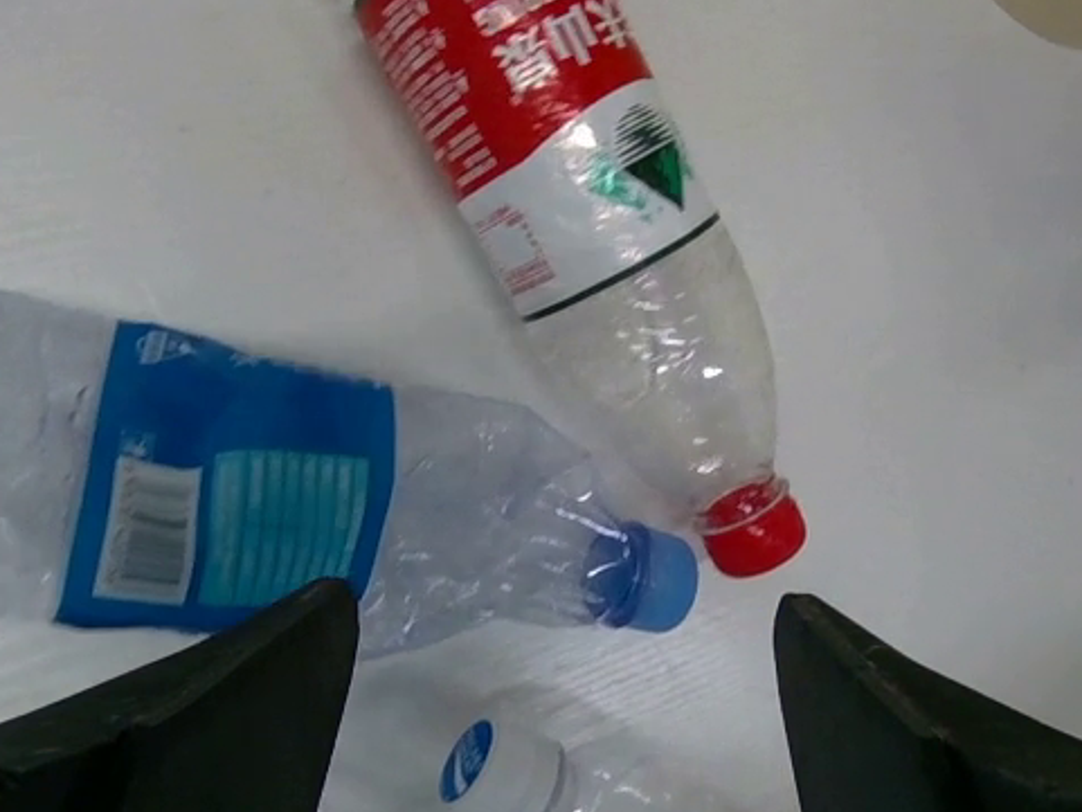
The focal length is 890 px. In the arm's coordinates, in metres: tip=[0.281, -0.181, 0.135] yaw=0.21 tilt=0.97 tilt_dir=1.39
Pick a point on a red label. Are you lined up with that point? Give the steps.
Red label: at (498, 50)
Where the gripper would land if lowered vertically: (419, 569)
Error right in the image ≈ 0.012 m
Error up in the image ≈ 0.122 m
Image right, in the arm's axes = (cos(yaw), sin(yaw)) = (cos(0.21), sin(0.21)) = (0.978, 0.208)
Image up, in the arm's axes = (-sin(yaw), cos(yaw)) = (-0.208, 0.978)
Move = error right × image right + error up × image up = 0.012 × (0.978, 0.208) + 0.122 × (-0.208, 0.978) = (-0.014, 0.122) m
New position = tip + move = (0.281, -0.181) + (-0.014, 0.122) = (0.267, -0.059) m
Length of the move = √((-0.014)² + 0.122²) = 0.123 m
Lined up (within 0.02 m)? 0.123 ≥ 0.02, so no
